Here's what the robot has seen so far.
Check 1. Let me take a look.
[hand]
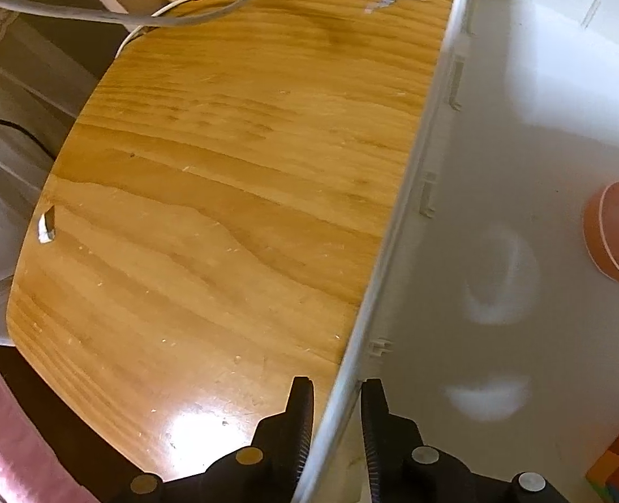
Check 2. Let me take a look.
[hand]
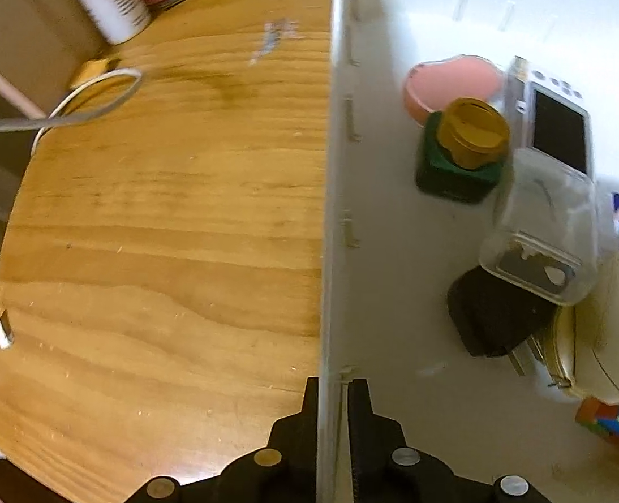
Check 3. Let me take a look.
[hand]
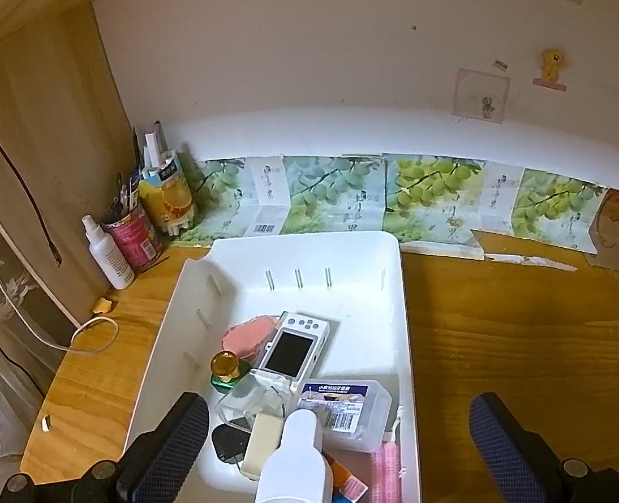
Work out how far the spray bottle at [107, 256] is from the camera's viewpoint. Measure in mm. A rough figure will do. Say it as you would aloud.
four hundred seventy-four millimetres

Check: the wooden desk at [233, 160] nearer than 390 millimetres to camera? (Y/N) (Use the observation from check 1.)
Y

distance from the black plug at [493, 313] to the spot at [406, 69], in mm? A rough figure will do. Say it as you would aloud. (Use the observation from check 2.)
one hundred fifty-four millimetres

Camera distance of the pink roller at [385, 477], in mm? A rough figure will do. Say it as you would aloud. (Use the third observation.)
two hundred fifty millimetres

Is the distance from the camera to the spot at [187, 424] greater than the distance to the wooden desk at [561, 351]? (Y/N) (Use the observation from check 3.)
N

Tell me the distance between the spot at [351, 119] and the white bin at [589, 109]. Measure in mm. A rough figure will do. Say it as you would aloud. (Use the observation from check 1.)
one hundred thirty-seven millimetres

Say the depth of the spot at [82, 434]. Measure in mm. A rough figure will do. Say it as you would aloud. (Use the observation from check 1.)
six hundred twenty-seven millimetres

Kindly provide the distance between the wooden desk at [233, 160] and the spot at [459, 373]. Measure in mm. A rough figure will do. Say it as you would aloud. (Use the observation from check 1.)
one hundred forty-nine millimetres

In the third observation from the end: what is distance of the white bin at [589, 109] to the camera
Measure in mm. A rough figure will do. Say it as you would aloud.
one hundred thirty-six millimetres

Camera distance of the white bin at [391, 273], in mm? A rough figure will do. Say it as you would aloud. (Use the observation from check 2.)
one hundred fifty-seven millimetres

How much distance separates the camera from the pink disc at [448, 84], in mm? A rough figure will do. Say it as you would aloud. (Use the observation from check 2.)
one hundred sixty-nine millimetres

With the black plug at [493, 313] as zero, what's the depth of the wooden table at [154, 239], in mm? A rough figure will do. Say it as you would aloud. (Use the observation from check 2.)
fifty-three millimetres

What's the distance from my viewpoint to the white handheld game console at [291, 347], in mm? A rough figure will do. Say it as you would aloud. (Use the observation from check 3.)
three hundred sixty-seven millimetres

